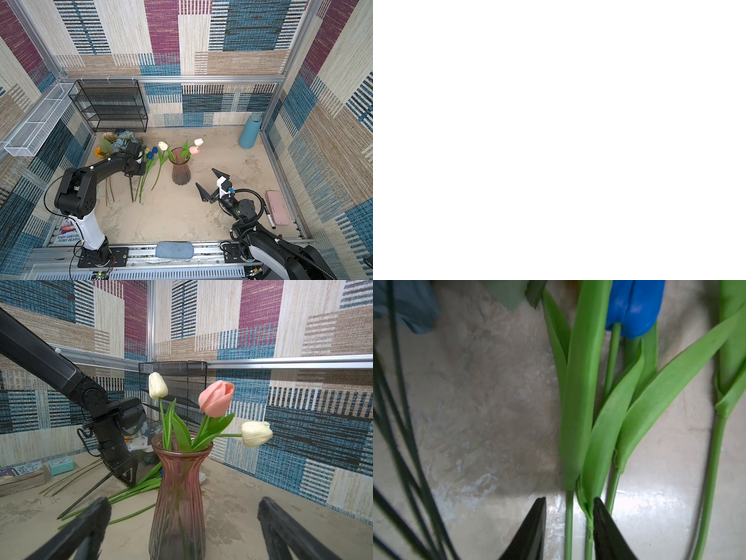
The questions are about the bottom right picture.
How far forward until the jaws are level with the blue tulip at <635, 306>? Approx. 26 mm.
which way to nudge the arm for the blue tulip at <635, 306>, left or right From what I can see, right.
